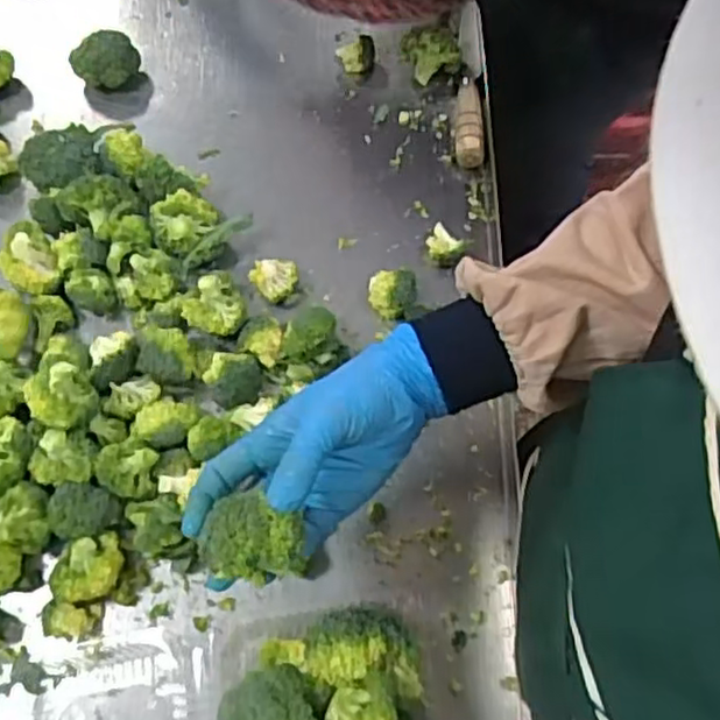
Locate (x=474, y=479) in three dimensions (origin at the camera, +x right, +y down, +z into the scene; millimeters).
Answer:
(87, 90, 612)

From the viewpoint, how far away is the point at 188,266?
66.0cm

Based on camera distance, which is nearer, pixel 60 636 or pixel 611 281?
pixel 611 281

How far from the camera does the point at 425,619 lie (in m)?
0.573

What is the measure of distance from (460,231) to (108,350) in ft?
1.033

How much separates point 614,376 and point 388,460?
153 millimetres

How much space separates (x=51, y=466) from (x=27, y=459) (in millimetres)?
18

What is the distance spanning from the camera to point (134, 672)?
21.59 inches

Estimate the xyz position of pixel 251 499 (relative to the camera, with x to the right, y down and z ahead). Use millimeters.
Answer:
(-60, 74, 428)

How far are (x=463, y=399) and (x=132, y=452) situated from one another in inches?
10.08

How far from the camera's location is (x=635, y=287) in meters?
0.441

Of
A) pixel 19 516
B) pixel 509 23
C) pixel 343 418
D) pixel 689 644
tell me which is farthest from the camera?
pixel 509 23

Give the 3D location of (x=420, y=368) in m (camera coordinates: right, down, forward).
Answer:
(0.035, 0.004, 0.465)

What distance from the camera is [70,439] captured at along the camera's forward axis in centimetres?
58.0

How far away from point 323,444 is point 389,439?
50 millimetres

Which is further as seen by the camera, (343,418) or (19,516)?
(19,516)

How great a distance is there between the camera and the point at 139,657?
21.69 inches

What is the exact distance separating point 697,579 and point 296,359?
379 millimetres

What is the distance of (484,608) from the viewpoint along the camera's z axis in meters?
0.575

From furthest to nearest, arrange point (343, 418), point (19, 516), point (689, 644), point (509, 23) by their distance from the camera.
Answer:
point (509, 23)
point (19, 516)
point (343, 418)
point (689, 644)

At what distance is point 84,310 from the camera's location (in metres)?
0.644

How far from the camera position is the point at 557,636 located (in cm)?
45.5

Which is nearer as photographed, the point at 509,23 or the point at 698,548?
the point at 698,548
